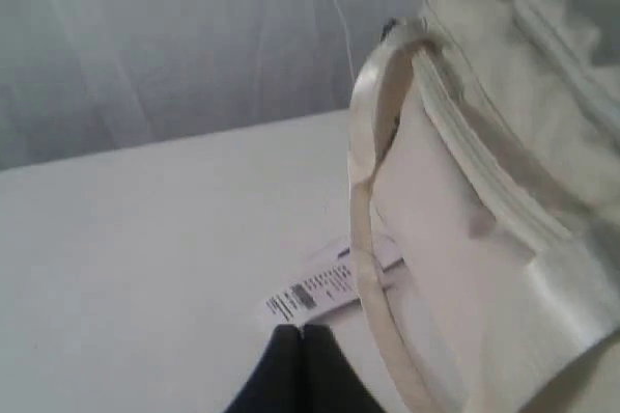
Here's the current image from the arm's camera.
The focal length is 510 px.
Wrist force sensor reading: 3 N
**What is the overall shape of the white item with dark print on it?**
Roughly rectangular

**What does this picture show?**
A pale fabric bag-like item with a strap and a white printed label are on a white surface, with a dark gripper tip at the bottom and a grey backdrop behind.

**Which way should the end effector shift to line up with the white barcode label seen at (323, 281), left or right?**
right

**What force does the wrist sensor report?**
The wrist sensor reports a force of 3 N.

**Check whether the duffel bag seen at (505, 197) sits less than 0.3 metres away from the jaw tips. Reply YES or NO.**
YES

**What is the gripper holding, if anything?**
The gripper doesn't appear to be holding anything.

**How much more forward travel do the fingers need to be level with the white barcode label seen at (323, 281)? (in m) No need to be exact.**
0.25 metres

